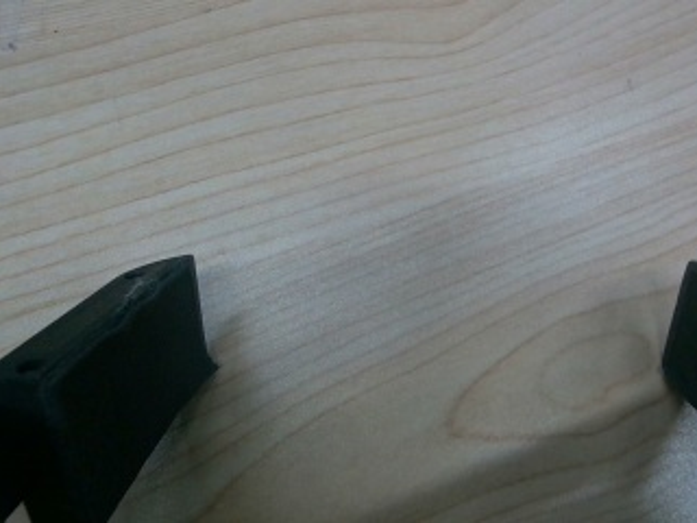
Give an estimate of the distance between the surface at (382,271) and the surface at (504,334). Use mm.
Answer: 29 millimetres
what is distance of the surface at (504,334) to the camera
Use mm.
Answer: 95 millimetres
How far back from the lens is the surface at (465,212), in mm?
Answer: 107 millimetres
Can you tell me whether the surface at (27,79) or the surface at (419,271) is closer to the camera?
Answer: The surface at (419,271)
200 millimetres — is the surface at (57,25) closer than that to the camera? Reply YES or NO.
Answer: YES
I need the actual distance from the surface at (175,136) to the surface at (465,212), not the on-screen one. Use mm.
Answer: 74 millimetres
